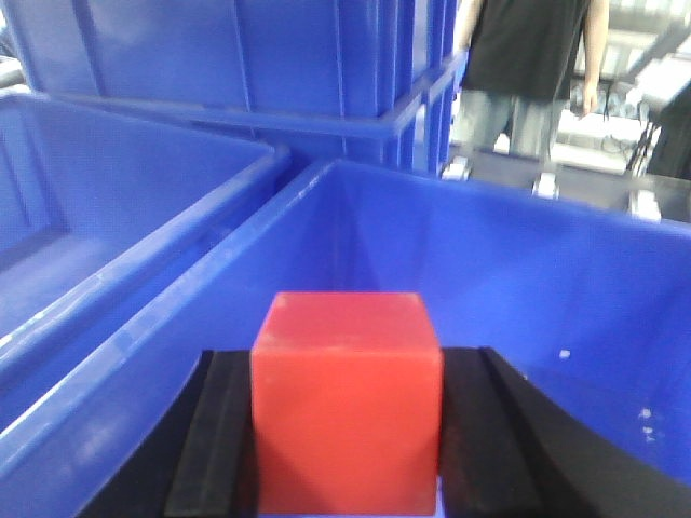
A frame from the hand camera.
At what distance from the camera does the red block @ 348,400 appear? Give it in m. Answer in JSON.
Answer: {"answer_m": 0.095}
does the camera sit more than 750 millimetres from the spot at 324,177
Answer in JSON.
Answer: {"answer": false}
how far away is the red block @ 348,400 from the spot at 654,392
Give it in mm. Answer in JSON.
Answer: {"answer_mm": 464}
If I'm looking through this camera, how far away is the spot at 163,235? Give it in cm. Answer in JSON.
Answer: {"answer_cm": 36.1}
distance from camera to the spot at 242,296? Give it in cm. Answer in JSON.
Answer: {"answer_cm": 36.2}
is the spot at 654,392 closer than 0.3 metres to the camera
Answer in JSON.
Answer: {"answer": false}
